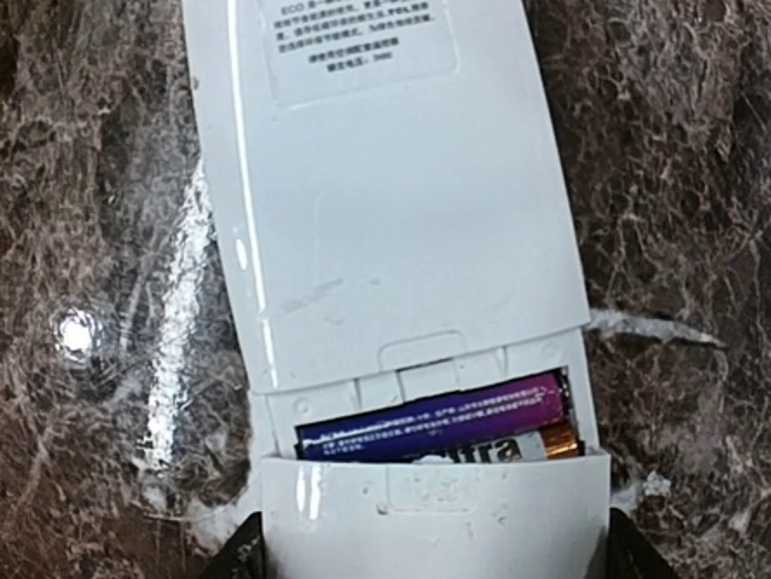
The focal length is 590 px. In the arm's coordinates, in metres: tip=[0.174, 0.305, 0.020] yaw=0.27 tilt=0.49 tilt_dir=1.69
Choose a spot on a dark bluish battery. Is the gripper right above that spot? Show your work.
Dark bluish battery: pixel (442, 422)
Going straight down, the gripper lands at: (434, 542)
Offset right in the image ≈ 0.000 m
Offset up in the image ≈ 0.024 m
Image right, in the arm's axes = (cos(yaw), sin(yaw)) = (cos(0.27), sin(0.27)) = (0.964, 0.267)
Image up, in the arm's axes = (-sin(yaw), cos(yaw)) = (-0.267, 0.964)
Move = offset right × image right + offset up × image up = 0.000 × (0.964, 0.267) + 0.024 × (-0.267, 0.964) = (-0.006, 0.023) m
Goal = tip + move = (0.174, 0.305) + (-0.006, 0.023) = (0.168, 0.328) m
Length of the move = √((-0.006)² + 0.023²) = 0.024 m
Lined up (within 0.02 m)? 0.024 ≥ 0.02, so no
